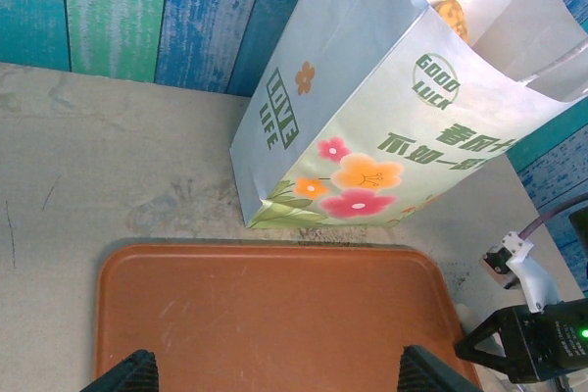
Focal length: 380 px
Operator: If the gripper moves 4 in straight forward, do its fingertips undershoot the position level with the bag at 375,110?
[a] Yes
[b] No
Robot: a
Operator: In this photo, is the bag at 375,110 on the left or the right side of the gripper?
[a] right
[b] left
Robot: a
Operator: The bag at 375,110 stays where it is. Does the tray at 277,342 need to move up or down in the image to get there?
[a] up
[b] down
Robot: a
